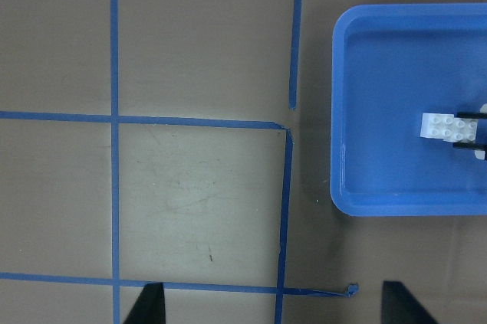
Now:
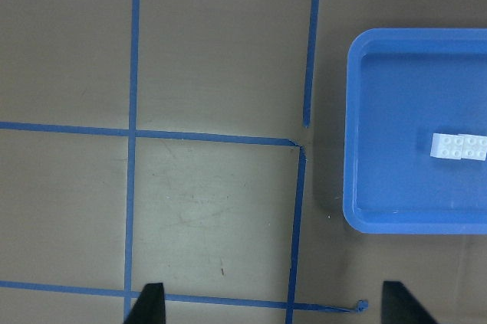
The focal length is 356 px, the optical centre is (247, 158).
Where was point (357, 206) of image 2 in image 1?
[345, 189]
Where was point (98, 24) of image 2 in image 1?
[76, 8]
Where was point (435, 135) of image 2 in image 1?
[424, 114]
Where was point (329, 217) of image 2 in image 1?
[317, 200]
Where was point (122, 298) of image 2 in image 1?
[110, 286]
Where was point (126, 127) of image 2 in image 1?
[109, 113]
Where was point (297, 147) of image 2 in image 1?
[284, 130]
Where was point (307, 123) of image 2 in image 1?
[293, 105]
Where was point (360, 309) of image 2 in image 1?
[351, 292]
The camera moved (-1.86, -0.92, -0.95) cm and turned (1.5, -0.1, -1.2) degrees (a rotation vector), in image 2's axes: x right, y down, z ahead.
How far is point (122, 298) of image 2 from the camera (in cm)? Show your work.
Match in image 1: (110, 286)
Lens distortion: small
Corrected for the turn = (110, 286) rotated by (-1.5, 0.1, 1.2) degrees = (107, 294)
Disparity in x = 107 - 122 = -15 px
Pixels from centre = 107 - 247 = -140 px
Depth = (focal length * move right - pixels from centre * move ahead) / disparity = (356 * (-1.86) - (-140) * (-0.95)) / (-15) = (-662.16 - 133) / (-15) = -795.16 / (-15) = 53.0 cm
